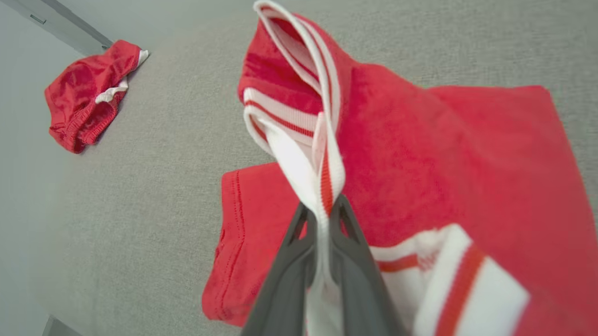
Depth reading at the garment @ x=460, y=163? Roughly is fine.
Around 17 cm
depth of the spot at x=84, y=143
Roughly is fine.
Around 48 cm
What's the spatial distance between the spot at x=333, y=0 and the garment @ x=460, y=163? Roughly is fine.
Around 26 cm
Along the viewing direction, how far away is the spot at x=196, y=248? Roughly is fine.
Around 28 cm
